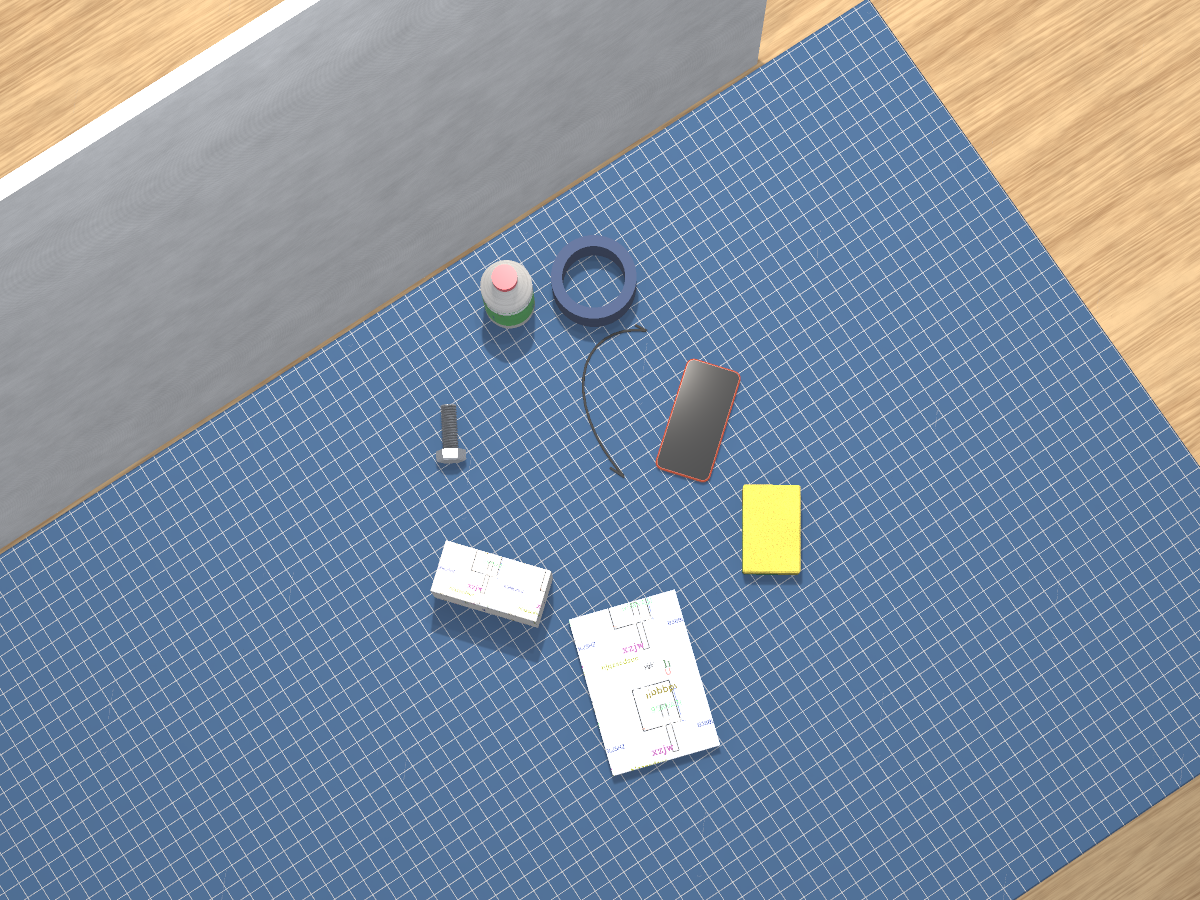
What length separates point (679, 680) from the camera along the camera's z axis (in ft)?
10.29

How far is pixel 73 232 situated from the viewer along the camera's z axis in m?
2.95

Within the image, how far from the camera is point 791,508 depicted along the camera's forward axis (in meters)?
3.16

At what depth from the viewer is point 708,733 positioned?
10.252ft

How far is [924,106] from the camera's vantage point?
3264 mm

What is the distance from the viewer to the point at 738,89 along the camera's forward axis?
10.729ft

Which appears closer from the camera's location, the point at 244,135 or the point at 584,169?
the point at 244,135

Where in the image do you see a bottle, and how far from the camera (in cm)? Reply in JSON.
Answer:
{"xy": [507, 294], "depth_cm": 310.5}

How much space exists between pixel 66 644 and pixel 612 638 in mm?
652

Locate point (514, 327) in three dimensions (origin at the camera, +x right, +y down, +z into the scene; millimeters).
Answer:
(-104, -149, 3221)

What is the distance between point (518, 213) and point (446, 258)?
0.13 meters

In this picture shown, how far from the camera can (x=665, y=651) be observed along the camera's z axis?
314.1cm

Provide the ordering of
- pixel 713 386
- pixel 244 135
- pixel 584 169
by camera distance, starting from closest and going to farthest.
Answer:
1. pixel 244 135
2. pixel 713 386
3. pixel 584 169

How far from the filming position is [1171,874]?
12.744 ft

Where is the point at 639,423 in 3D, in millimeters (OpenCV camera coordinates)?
(48, -32, 3202)

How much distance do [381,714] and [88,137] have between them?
2.625 feet

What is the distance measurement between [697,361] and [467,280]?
0.30 metres

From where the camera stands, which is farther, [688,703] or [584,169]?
[584,169]
